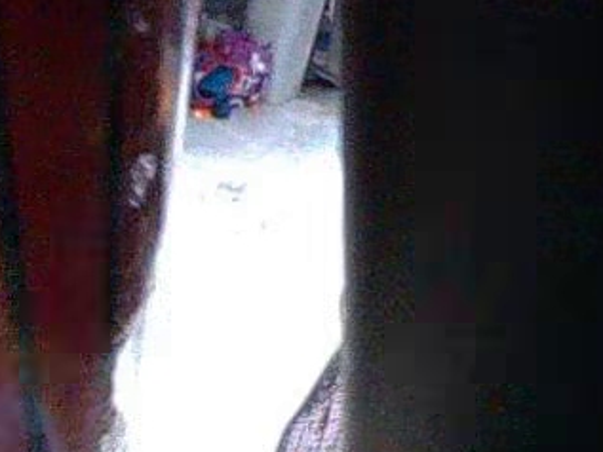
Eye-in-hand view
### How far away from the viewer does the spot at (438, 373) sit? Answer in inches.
Roughly 2.7 inches.

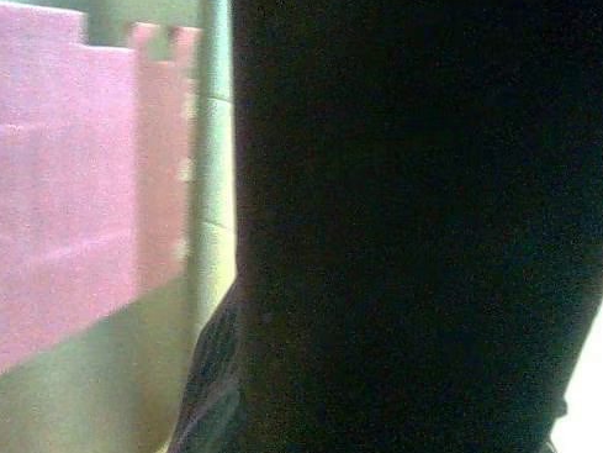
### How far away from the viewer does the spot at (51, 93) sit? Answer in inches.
Roughly 19.6 inches.

